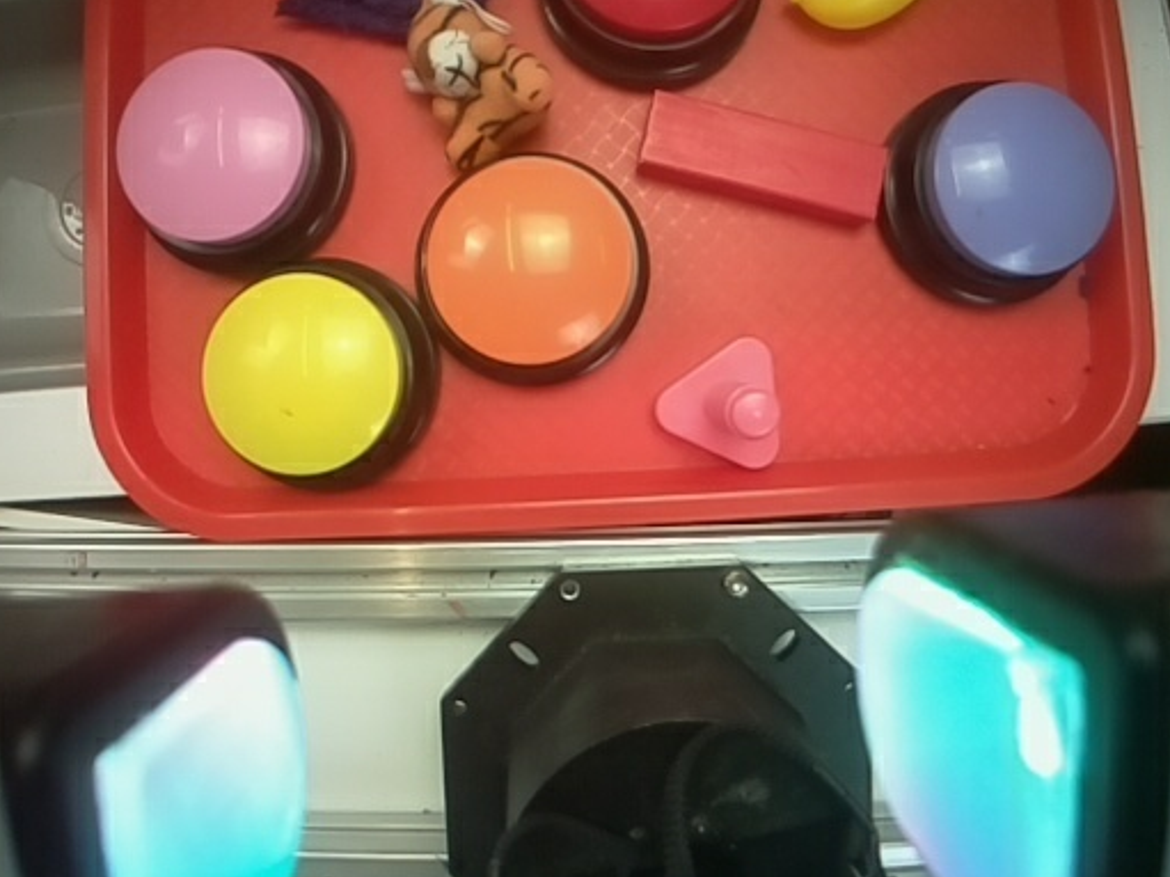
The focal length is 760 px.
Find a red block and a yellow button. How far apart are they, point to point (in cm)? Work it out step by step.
Red block: pixel (759, 156), depth ~ 28.6 cm
Yellow button: pixel (310, 376), depth ~ 26.7 cm
Gap in the image plane ~ 18.3 cm
Depth gap = 28.6 - 26.7 = 1.9 cm
Distance = sqrt(gap in the image plane**2 + depth gap**2) = sqrt(18.3**2 + 1.9**2) = 18.4 cm
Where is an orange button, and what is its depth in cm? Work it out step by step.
Location: (536, 259)
Edge pixels: (420, 269), (639, 269)
Apparent size = 639 - 420 = 219 px
Real size ~ 7.8 cm
Depth = focal length * real size / apparent size = 760 * 7.8 / 219 = 27.1 cm
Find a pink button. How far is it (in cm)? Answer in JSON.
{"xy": [230, 152], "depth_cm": 26.9}
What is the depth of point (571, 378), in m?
0.291
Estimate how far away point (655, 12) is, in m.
0.270
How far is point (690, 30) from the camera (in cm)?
27.5
